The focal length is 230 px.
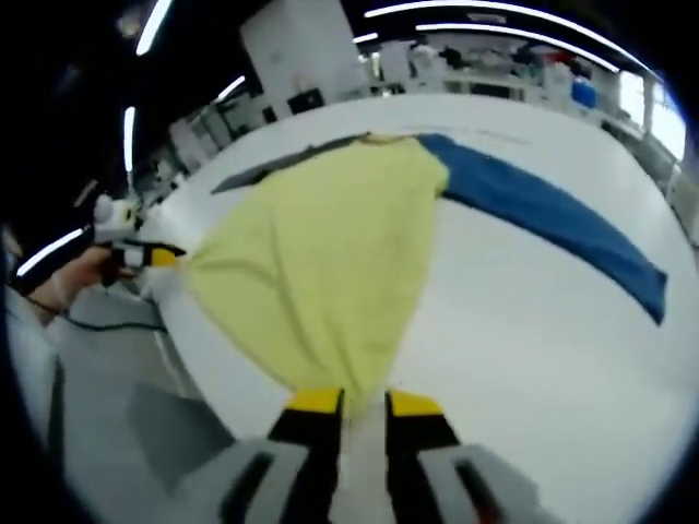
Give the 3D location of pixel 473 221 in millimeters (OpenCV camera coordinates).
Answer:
(112, -60, 202)

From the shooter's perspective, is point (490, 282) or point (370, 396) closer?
point (370, 396)

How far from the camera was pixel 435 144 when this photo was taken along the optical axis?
31.4 centimetres

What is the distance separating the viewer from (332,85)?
6.546 ft

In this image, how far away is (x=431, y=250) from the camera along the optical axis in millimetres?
192

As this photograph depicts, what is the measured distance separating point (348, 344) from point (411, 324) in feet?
0.15

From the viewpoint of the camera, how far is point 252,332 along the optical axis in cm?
18.7

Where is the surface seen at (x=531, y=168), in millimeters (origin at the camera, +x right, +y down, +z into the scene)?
(253, -168, 237)

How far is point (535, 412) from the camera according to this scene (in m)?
0.09

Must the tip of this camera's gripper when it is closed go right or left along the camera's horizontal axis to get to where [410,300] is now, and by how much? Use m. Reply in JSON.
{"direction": "right", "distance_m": 0.025}

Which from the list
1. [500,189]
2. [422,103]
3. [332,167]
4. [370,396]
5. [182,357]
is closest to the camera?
[370,396]

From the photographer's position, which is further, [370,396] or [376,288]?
[376,288]

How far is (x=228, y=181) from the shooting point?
0.54 metres

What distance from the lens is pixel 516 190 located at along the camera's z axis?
0.21 meters

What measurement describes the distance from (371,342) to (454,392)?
6.5 centimetres

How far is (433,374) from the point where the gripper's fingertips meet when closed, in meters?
0.04

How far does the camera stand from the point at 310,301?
184mm

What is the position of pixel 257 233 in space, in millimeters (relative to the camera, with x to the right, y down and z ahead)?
(-138, -66, 281)

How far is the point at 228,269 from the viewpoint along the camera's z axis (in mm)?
256

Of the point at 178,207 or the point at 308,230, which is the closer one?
the point at 308,230

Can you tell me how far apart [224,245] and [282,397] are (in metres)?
0.25

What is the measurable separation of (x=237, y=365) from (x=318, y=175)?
0.999 feet

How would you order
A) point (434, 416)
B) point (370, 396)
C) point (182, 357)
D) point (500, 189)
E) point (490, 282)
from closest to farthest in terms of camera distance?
point (434, 416) → point (370, 396) → point (490, 282) → point (182, 357) → point (500, 189)

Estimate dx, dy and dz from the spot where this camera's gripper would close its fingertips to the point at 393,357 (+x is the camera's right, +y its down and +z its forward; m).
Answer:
(0.011, -0.005, 0.017)

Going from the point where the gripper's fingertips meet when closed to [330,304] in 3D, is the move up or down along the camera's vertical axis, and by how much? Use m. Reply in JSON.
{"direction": "up", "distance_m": 0.038}

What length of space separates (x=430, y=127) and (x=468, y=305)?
44.0 cm

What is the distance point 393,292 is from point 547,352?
0.411 feet
